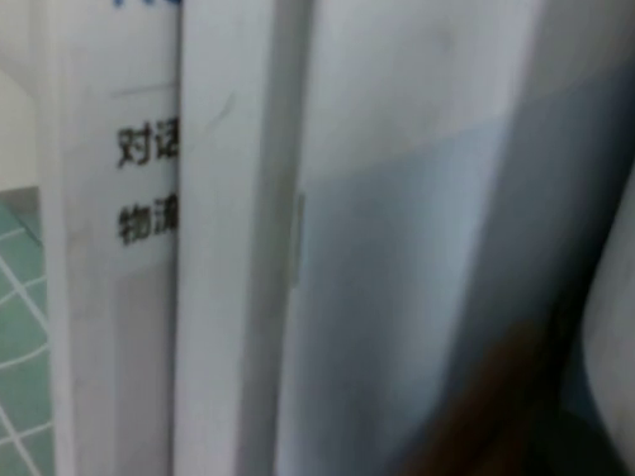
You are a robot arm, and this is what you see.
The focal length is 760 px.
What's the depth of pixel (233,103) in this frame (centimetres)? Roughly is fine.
10 cm
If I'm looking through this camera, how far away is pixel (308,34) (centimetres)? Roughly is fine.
9 cm
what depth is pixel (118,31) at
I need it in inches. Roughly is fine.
4 in
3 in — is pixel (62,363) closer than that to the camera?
no
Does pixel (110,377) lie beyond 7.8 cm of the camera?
yes
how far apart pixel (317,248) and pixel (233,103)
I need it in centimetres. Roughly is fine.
2 cm
